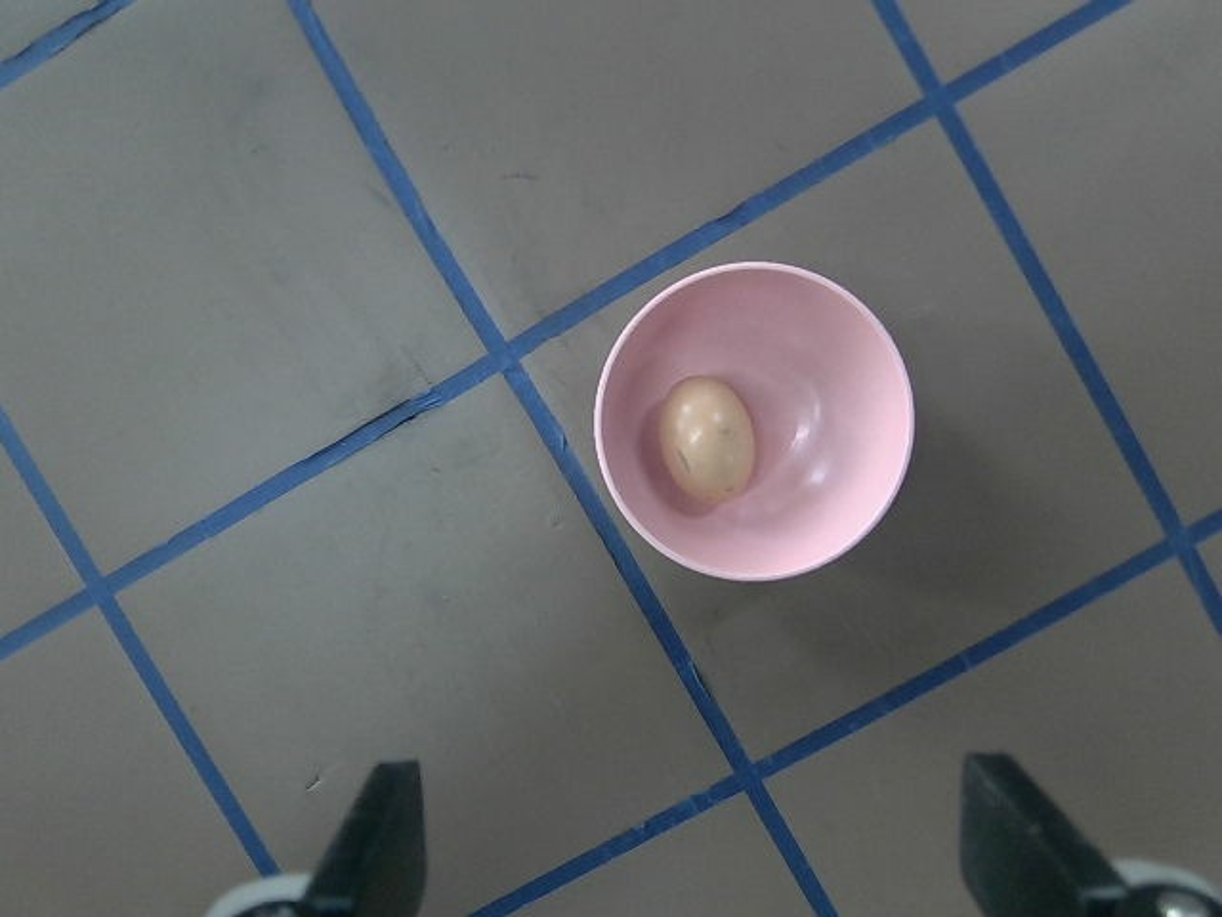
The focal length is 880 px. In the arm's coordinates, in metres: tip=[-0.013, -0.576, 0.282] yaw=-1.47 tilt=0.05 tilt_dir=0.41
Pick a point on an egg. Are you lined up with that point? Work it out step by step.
Egg: pixel (707, 434)
Where the gripper would land: (650, 546)
Gap right in the picture ≈ 0.025 m
Gap up in the picture ≈ 0.056 m
Picture right, in the arm's axes = (cos(yaw), sin(yaw)) = (cos(-1.47), sin(-1.47)) = (0.101, -0.995)
Picture up, in the arm's axes = (-sin(yaw), cos(yaw)) = (0.995, 0.101)
Move = gap right × picture right + gap up × picture up = 0.025 × (0.101, -0.995) + 0.056 × (0.995, 0.101) = (0.058, -0.019) m
New position = tip + move = (-0.013, -0.576) + (0.058, -0.019) = (0.045, -0.595) m
Distance to move = √(0.058² + (-0.019)²) = 0.061 m
Lined up (within 0.02 m)? 0.061 ≥ 0.02, so no
